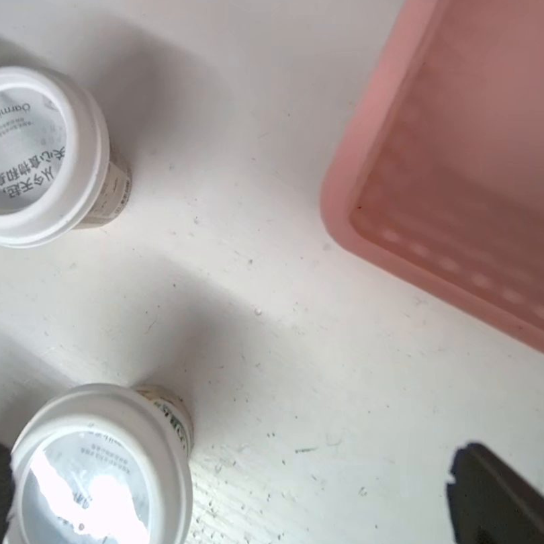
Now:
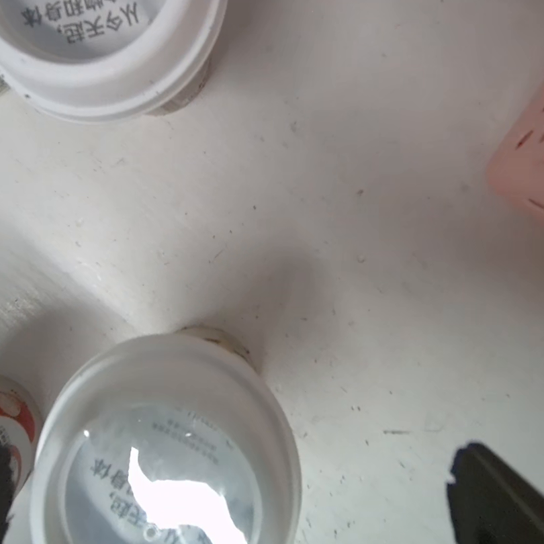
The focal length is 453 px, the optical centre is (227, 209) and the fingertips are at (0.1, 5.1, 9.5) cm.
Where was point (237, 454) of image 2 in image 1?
[137, 462]
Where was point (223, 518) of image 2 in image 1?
[131, 512]
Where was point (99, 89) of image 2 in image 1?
[29, 225]
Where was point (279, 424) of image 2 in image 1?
[166, 436]
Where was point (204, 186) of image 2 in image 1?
[135, 274]
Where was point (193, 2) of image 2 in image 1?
[81, 162]
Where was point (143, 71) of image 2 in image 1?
[55, 209]
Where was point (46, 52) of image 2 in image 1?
out of view
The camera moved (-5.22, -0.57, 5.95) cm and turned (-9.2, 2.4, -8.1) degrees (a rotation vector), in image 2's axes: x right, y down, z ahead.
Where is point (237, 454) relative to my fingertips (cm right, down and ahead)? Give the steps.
Same point in image 1: (137, 462)
Lens distortion: small
Corrected for the turn = (137, 462) rotated by (9.2, -2.4, 8.1) degrees = (96, 361)
Shift in x = 96 − 237 = -141 px
Pixels from centre = 96 − 227 = -131 px
Depth = (focal length × move right − pixels from centre × move ahead) / shift = (453 × (-5.22) − (-131) × 5.95) / (-141) = (-2364.66 − (-779.45)) / (-141) = -1585.21 / (-141) = 11.2 cm
Right of the camera ≈ 0.2 cm
Down from the camera ≈ 5.7 cm
From the fingertips = (right, down, depth) − fingertips = (0.2, 5.7, 11.2) − (0.1, 5.1, 9.5) = (0.1, 0.6, 1.7) cm
Would closing now pinch that exact spot? maybe
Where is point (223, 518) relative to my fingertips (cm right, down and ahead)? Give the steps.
Same point in image 1: (131, 512)
Lens distortion: small
Corrected for the turn = (131, 512) rotated by (9.2, -2.4, 8.1) degrees = (86, 403)
Shift in x = 86 − 223 = -137 px
Pixels from centre = 86 − 227 = -141 px
Depth = (focal length × move right − pixels from centre × move ahead) / shift = (453 × (-5.22) − (-141) × 5.95) / (-137) = (-2364.66 − (-838.95)) / (-137) = -1525.71 / (-137) = 11.1 cm
Right of the camera ≈ -0.1 cm
Down from the camera ≈ 7.1 cm
From the fingertips = (right, down, depth) − fingertips = (-0.1, 7.1, 11.1) − (0.1, 5.1, 9.5) = (-0.2, 2.0, 1.6) cm
Would closing now pinch that exact spot? no
